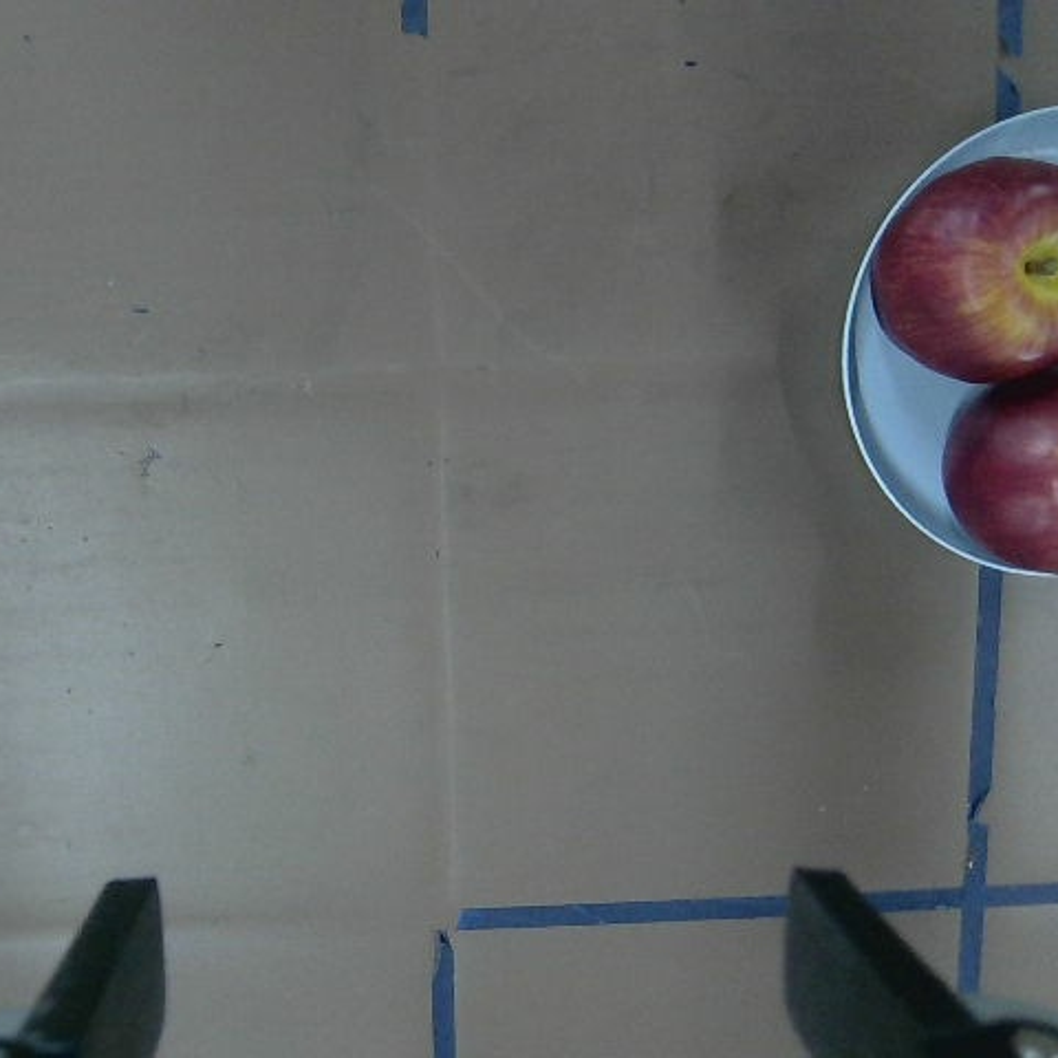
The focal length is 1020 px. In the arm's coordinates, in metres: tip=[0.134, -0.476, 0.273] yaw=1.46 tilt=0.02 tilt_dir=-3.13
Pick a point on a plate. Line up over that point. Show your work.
Plate: pixel (887, 444)
Where the gripper would land: (425, 617)
Offset right in the image ~ 0.188 m
Offset up in the image ~ 0.069 m
Image right, in the arm's axes = (cos(yaw), sin(yaw)) = (cos(1.46), sin(1.46)) = (0.111, 0.994)
Image up, in the arm's axes = (-sin(yaw), cos(yaw)) = (-0.994, 0.111)
Move = offset right * image right + offset up * image up = 0.188 * (0.111, 0.994) + 0.069 * (-0.994, 0.111) = (-0.048, 0.195) m
New position = tip + move = (0.134, -0.476) + (-0.048, 0.195) = (0.086, -0.281) m
Length of the move = sqrt((-0.048)**2 + 0.195**2) = 0.201 m
Lined up to begin with (within 0.02 m)? 0.201 >= 0.02, so no
